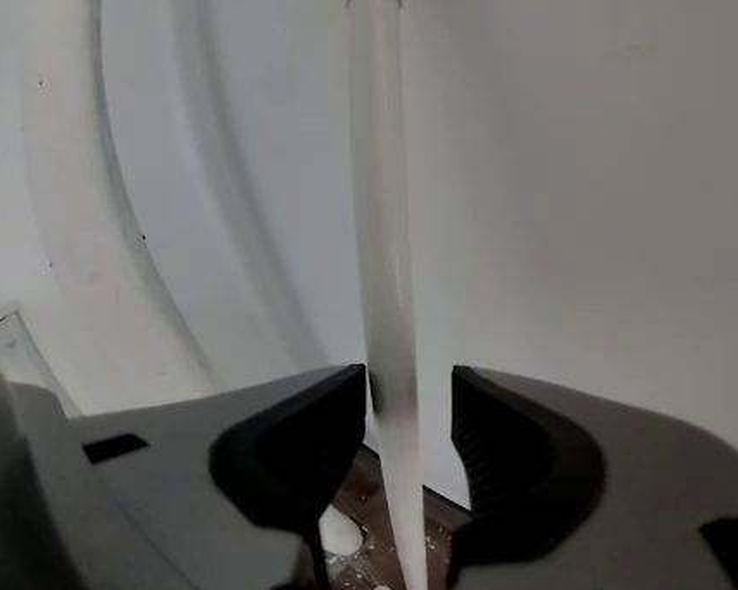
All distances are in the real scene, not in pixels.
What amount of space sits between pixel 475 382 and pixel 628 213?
100mm

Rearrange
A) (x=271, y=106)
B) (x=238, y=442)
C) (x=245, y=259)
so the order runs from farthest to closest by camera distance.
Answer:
(x=245, y=259) → (x=271, y=106) → (x=238, y=442)

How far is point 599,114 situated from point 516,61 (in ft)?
0.142

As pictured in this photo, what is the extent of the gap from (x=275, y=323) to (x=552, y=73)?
0.477 metres

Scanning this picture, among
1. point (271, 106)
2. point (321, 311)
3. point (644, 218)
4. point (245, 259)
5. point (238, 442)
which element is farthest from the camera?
point (245, 259)

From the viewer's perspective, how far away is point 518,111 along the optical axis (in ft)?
0.278

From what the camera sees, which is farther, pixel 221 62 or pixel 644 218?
pixel 221 62

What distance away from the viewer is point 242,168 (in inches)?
12.26

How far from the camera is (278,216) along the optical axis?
0.304 m

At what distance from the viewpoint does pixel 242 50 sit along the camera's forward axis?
0.634 feet

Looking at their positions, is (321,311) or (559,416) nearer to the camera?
(559,416)

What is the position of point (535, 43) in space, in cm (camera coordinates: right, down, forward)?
(6.7, -10.3, 6.3)

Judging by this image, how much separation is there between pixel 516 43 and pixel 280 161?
0.772ft

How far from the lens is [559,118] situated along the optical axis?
0.246 feet

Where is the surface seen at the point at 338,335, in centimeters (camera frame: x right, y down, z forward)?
(-4.1, 5.5, 36.0)

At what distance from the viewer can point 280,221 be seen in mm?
307

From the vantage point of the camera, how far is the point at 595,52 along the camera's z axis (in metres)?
0.050

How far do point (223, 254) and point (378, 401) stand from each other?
1.396ft

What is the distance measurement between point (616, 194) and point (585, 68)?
5.6 cm

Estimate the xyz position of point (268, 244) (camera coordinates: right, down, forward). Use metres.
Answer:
(-0.143, -0.068, 0.358)

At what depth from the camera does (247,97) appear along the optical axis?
22.7 cm

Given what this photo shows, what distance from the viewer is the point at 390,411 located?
110 mm

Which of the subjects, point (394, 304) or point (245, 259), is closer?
point (394, 304)
